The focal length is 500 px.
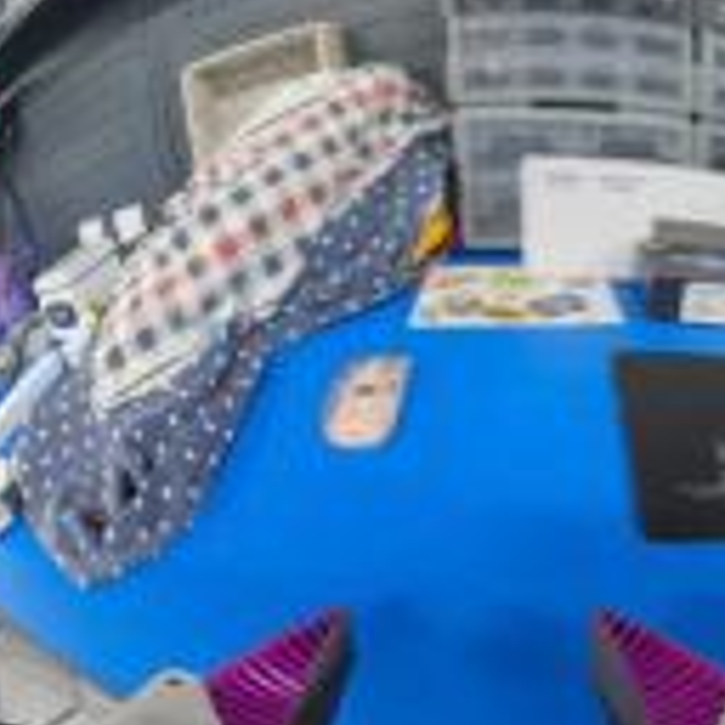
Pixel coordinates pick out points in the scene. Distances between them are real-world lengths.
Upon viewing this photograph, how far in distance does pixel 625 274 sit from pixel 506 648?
44.9 cm

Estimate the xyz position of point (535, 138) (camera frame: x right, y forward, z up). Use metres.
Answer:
(0.188, 0.518, 0.270)

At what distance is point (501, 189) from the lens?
566 millimetres

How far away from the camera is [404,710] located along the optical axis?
194mm

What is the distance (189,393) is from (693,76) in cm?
62.2

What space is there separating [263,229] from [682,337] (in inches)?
16.45

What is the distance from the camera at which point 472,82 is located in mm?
506

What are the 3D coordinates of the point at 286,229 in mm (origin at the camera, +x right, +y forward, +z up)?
(-79, 478, 132)

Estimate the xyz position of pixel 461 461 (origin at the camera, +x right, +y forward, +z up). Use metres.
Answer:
(0.067, 0.330, -0.067)

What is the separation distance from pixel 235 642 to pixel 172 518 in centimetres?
10.9

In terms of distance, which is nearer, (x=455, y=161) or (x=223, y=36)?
(x=455, y=161)

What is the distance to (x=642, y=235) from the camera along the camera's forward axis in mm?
474

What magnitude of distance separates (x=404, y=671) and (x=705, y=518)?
0.662ft

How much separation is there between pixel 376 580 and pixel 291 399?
0.207 m

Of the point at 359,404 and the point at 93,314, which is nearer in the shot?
the point at 359,404

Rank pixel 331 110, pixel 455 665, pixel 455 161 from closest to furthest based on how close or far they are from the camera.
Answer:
pixel 455 665
pixel 331 110
pixel 455 161

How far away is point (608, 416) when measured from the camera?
33.7cm

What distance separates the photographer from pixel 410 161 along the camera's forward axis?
550mm

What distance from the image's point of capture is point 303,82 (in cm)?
56.9

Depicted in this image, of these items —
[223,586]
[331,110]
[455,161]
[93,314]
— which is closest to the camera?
[223,586]

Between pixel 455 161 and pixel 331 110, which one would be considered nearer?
pixel 331 110

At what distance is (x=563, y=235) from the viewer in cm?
50.9

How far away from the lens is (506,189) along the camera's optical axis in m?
0.564
